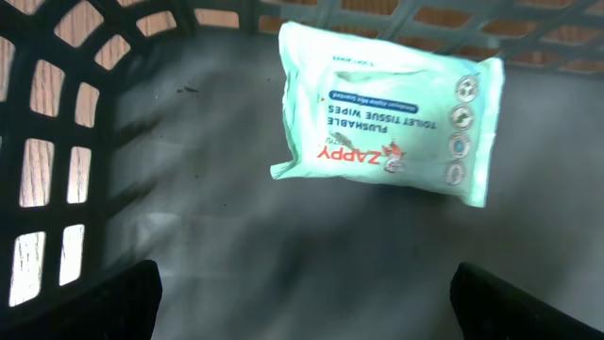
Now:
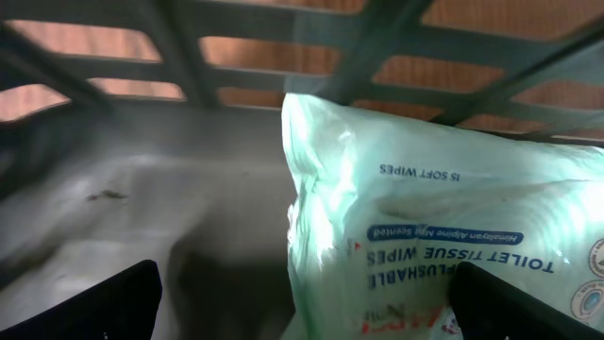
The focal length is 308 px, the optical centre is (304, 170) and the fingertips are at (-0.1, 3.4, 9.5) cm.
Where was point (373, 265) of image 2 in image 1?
[332, 112]
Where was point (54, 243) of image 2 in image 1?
[156, 118]
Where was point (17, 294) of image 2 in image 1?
[138, 145]
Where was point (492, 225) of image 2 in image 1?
[398, 97]
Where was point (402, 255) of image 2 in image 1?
[351, 112]
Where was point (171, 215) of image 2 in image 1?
[223, 103]
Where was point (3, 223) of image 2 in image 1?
[130, 103]
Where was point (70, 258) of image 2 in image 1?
[165, 126]
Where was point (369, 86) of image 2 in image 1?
[336, 13]
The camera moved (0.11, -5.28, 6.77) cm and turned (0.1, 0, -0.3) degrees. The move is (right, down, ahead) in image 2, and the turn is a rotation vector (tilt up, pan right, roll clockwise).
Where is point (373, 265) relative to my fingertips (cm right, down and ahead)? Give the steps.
Same point in image 1: (332, 112)
Lens distortion: small
With the camera's turn undone = (332, 112) rotated by (-0.1, 0, 0.3) degrees = (332, 113)
Parallax in y = 113 - 265 = -152 px
Pixels from centre = 113 - 170 = -57 px
Depth = (focal length * move down - pixels from centre * move ahead) / parallax = (308 * (-5.28) - (-57) * 6.77) / (-152) = (-1626.24 - (-385.89)) / (-152) = -1240.35 / (-152) = 8.2 cm
Right of the camera = (x - centre x) * depth / focal length = (373 - 304) * 8.2 / 308 = 1.8 cm
Down from the camera = (y - centre y) * depth / focal length = (265 - 170) * 8.2 / 308 = 2.5 cm
From the fingertips = (right, down, depth) - fingertips = (1.8, 2.5, 8.2) - (-0.1, 3.4, 9.5) = (1.9, -0.9, -1.3) cm
Would closing now pinch that exact spot? maybe
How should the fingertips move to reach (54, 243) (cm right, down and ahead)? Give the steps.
Same point in image 1: (156, 118)
Lens distortion: small
With the camera's turn undone = (156, 118) rotated by (-0.1, 0, 0.3) degrees = (156, 118)
Parallax in y = 118 - 243 = -125 px
Pixels from centre = 118 - 170 = -52 px
Depth = (focal length * move down - pixels from centre * move ahead) / parallax = (308 * (-5.28) - (-52) * 6.77) / (-125) = (-1626.24 - (-352.04)) / (-125) = -1274.2 / (-125) = 10.2 cm
Right of the camera = (x - centre x) * depth / focal length = (54 - 304) * 10.2 / 308 = -8.3 cm
Down from the camera = (y - centre y) * depth / focal length = (243 - 170) * 10.2 / 308 = 2.4 cm
From the fingertips = (right, down, depth) - fingertips = (-8.3, 2.4, 10.2) - (-0.1, 3.4, 9.5) = (-8.2, -1.0, 0.7) cm
Would closing now pinch that exact spot? no
